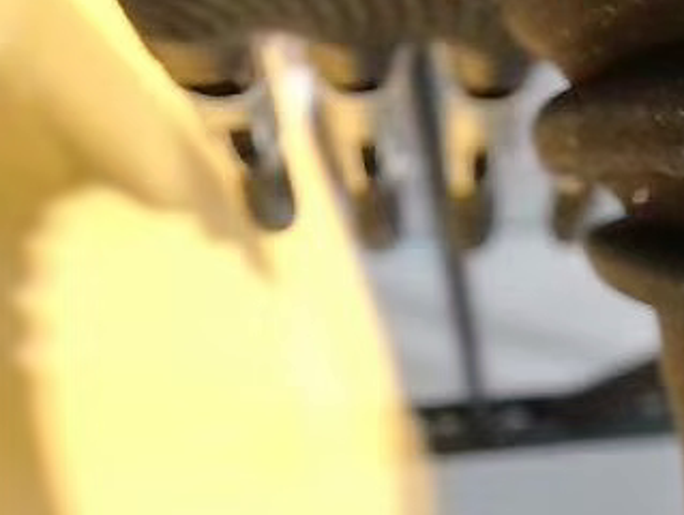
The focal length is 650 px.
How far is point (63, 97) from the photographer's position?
10.7 cm

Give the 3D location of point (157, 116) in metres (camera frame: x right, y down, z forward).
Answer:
(-0.035, -0.026, 0.136)

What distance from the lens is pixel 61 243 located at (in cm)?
9.8

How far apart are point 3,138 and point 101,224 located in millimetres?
19

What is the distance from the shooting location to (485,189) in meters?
0.15

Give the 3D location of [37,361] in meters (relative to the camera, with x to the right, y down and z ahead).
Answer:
(-0.040, 0.014, 0.087)

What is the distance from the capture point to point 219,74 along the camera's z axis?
111mm

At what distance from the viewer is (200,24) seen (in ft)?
0.32

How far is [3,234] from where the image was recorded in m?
0.09

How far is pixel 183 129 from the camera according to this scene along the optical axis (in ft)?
0.48

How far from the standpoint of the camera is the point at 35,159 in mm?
98

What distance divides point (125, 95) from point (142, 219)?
0.02 m

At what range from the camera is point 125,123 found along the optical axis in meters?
0.12

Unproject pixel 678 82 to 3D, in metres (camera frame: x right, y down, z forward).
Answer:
(0.026, -0.013, 0.052)
